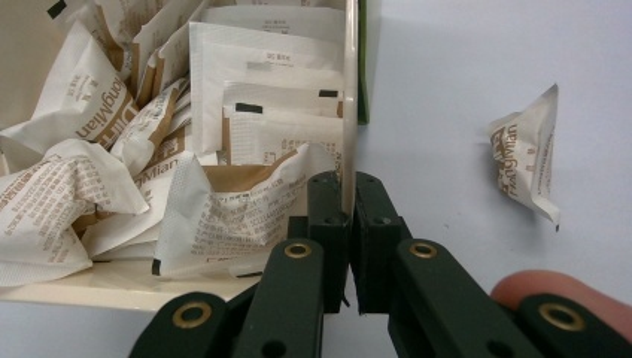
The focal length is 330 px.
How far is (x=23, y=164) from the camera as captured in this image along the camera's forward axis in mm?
118

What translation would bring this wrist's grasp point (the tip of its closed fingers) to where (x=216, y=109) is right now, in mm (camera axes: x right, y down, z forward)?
(-47, -33, 12)

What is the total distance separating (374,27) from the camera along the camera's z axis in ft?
0.826

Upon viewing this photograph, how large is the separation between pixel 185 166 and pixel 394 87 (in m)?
0.172

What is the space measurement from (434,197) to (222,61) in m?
0.120

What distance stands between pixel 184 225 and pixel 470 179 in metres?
0.147

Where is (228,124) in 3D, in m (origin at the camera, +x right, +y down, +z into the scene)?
(-0.030, -0.019, 0.112)

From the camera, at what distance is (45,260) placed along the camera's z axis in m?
0.104

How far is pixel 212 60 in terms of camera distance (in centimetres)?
12.2

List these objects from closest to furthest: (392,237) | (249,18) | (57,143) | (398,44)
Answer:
(392,237) < (57,143) < (249,18) < (398,44)

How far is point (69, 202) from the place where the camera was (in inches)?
4.11

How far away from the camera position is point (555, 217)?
0.135 m

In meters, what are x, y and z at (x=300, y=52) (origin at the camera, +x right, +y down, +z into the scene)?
(-0.006, -0.051, 0.130)

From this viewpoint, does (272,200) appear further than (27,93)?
No

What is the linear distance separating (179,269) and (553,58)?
25.2 cm

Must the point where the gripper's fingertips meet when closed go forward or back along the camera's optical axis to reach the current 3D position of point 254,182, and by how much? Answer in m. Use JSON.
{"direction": "back", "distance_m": 0.026}

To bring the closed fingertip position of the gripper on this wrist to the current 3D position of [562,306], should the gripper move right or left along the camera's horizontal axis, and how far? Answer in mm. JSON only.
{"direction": "right", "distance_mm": 34}

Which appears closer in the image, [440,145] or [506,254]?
[506,254]

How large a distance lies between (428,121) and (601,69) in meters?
0.116

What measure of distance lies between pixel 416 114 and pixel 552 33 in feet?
0.401

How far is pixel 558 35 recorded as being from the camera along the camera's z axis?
223mm

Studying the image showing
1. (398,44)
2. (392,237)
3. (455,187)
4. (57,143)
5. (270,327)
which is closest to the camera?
(270,327)

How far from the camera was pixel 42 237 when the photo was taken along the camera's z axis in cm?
10.1

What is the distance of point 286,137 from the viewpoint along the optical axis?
0.111 meters

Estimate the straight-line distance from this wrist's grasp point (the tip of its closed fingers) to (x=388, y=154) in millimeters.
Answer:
84

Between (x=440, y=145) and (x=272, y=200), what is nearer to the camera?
(x=272, y=200)

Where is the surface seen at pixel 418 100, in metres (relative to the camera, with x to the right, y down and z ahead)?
(0.065, -0.050, 0.206)
